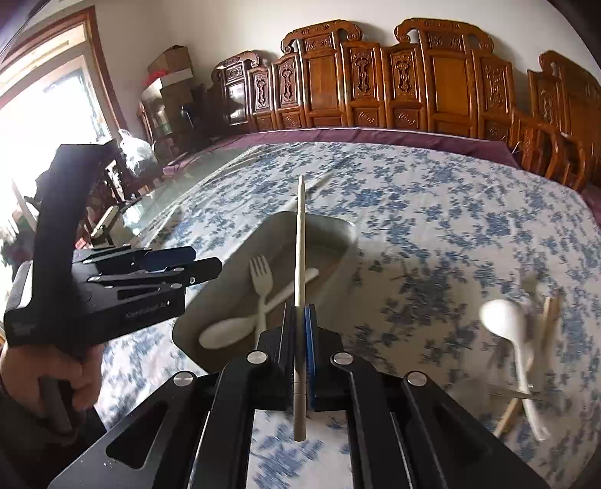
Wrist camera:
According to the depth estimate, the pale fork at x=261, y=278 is 27.8 centimetres from the camera.
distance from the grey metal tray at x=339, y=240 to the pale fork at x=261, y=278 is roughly 10.4 centimetres
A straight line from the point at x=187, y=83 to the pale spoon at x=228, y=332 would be 213.0 centimetres long.
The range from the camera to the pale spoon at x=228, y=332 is 22.8 centimetres.
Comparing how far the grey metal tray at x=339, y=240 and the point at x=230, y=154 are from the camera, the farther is the point at x=230, y=154.
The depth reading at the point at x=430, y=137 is 86.9 centimetres.
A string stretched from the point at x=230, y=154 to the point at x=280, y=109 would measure 79.9 centimetres.
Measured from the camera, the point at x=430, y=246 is 27.9 centimetres away.
